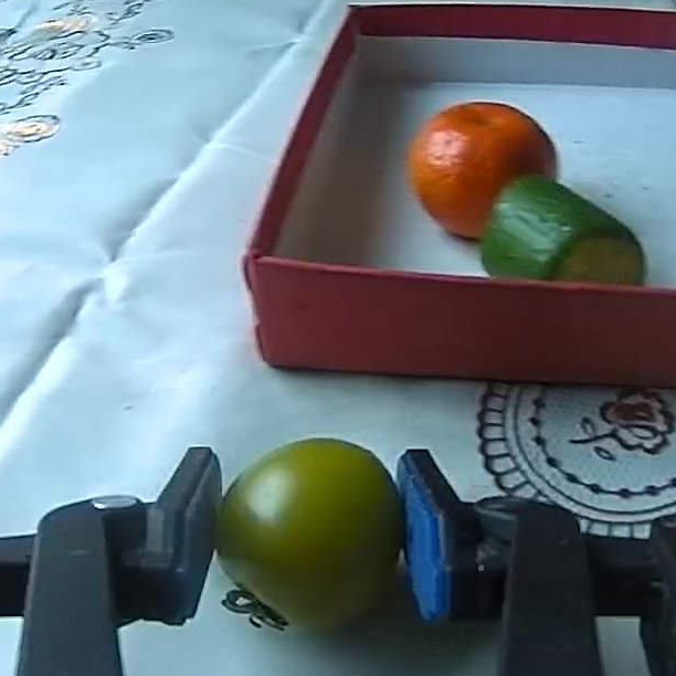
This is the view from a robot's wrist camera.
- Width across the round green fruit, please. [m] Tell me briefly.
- To grasp the round green fruit, the gripper must open about 0.032 meters.
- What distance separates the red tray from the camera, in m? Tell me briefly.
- Relative to the camera, the red tray sits at a depth of 0.177 meters.
